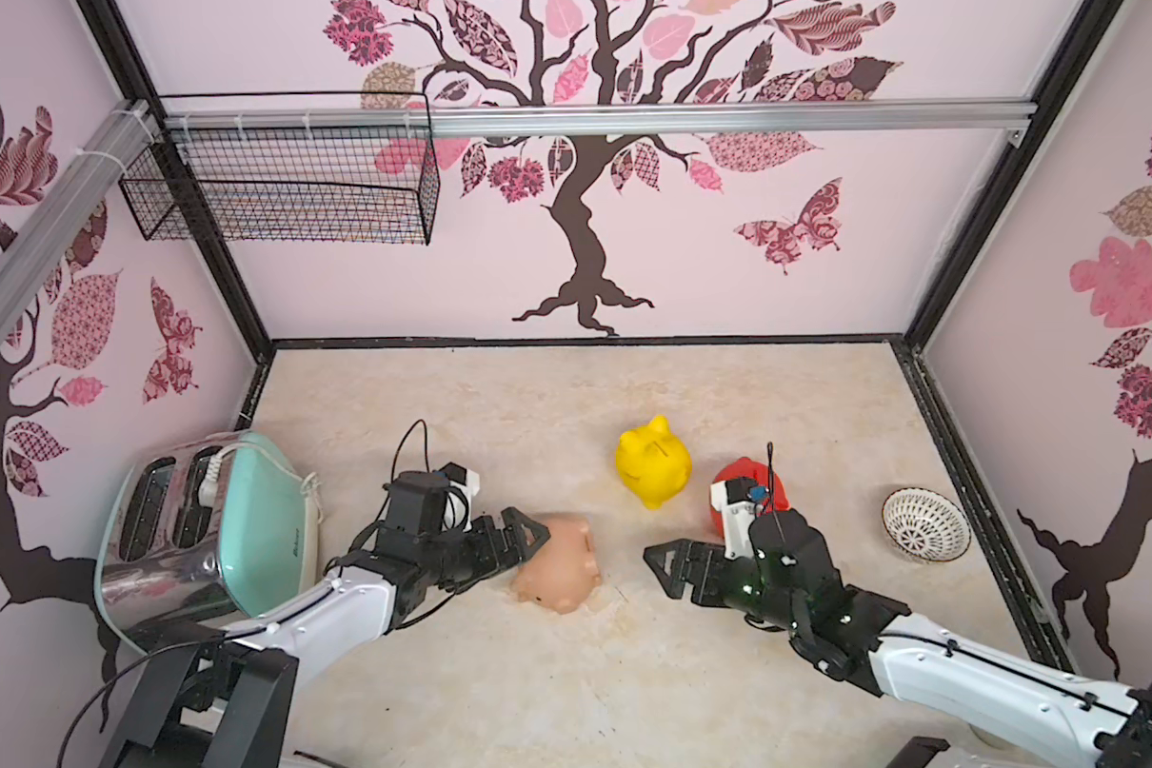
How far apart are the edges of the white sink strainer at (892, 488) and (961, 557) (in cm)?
12.2
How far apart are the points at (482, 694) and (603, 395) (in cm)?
51.3
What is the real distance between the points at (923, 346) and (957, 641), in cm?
83.9
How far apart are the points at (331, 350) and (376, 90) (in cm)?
47.9
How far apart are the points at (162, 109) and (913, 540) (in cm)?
118.3
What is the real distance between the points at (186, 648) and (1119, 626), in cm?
101.0
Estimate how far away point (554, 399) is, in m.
1.16
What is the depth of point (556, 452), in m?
1.08
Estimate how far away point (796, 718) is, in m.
0.84
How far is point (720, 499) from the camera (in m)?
0.78
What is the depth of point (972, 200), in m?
1.08
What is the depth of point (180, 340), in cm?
102.8
